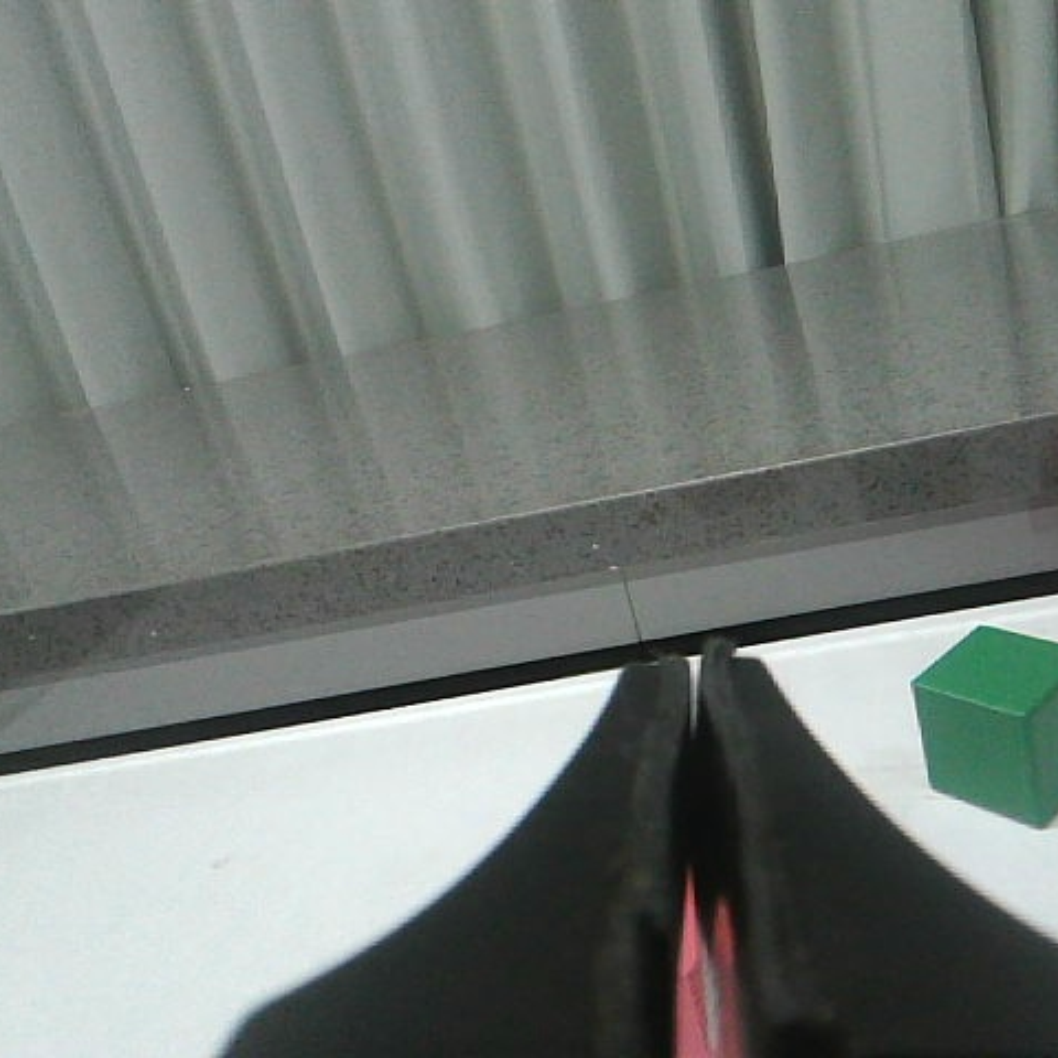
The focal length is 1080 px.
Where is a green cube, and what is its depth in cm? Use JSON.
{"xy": [1010, 717], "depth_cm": 38.5}
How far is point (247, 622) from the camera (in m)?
0.58
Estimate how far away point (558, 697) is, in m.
0.57
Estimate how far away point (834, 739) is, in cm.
48.2
